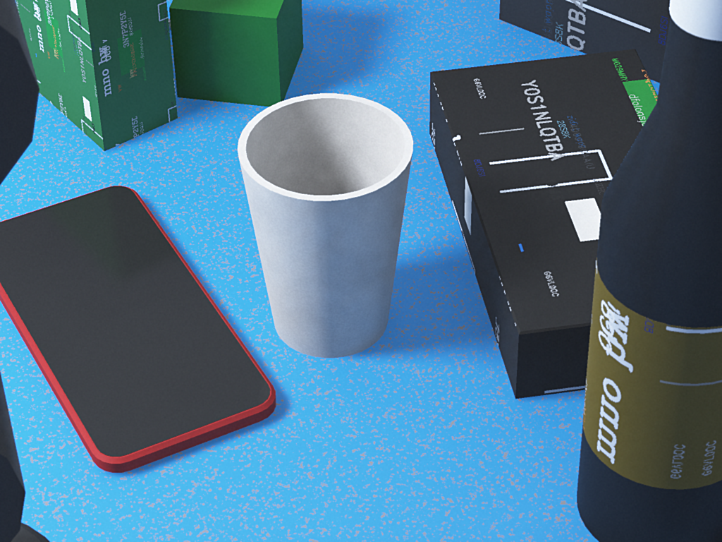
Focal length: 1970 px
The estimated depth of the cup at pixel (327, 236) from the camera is 72.9 cm.
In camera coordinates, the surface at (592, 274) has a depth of 76.3 cm.
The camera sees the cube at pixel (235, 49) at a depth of 88.9 cm.
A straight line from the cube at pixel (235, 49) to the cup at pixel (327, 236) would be 18.8 cm long.
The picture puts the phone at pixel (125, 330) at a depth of 78.3 cm.
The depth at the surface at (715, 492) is 67.8 cm.
